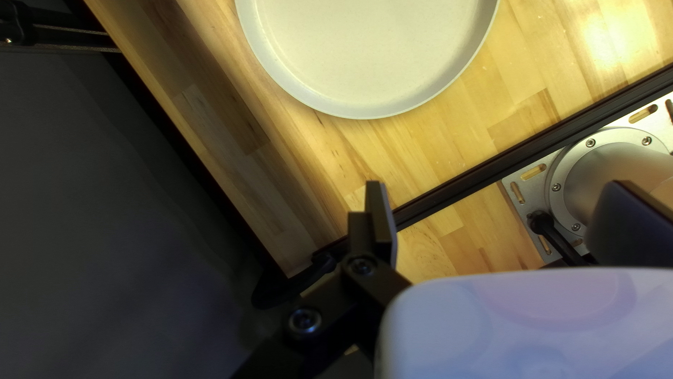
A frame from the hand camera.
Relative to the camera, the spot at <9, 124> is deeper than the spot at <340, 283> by 10.5 inches.
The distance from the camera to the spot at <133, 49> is 15.7 inches.
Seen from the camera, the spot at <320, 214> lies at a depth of 17.7 inches.
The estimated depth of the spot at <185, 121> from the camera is 16.5 inches.
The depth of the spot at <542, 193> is 16.5 inches.
